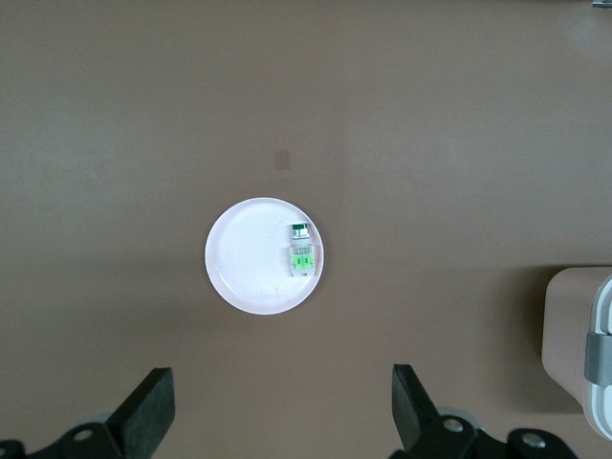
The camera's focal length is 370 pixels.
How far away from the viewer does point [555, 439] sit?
About 9.5 cm.
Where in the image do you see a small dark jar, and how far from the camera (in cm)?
I'd need a view that shows the small dark jar, and this one doesn't.
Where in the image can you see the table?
[281, 422]
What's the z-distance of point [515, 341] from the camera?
About 62.0 cm.
